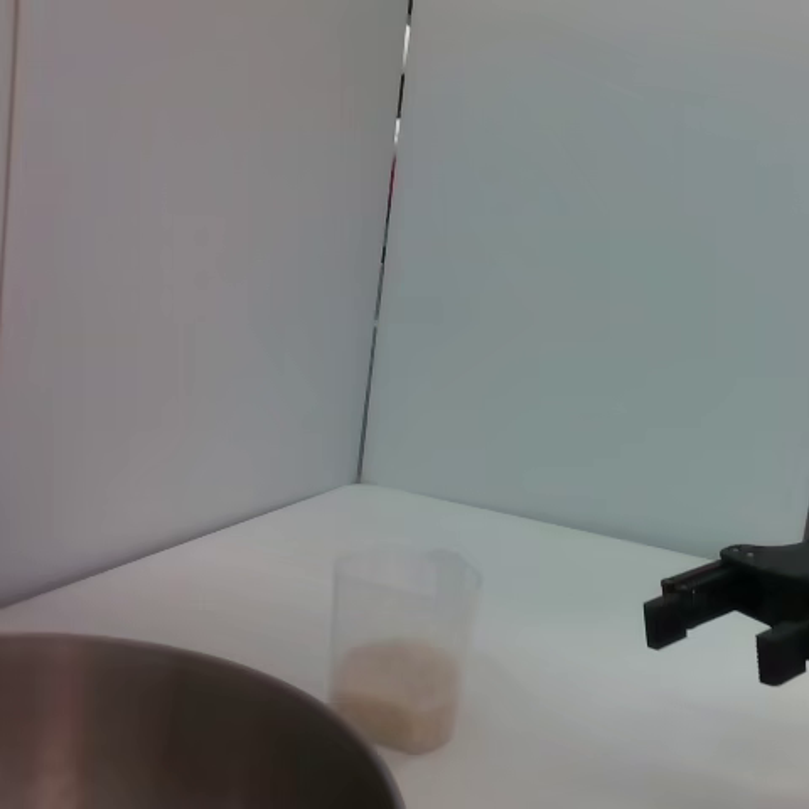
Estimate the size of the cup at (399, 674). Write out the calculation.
True size ~ 9.9 cm
Opposite edges: (393, 747), (410, 549)
Size in the image = sqrt((410 - 393)**2 + (747 - 549)**2) = 199 px
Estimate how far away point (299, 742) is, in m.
0.391
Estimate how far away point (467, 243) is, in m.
0.904
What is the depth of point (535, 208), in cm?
88.0
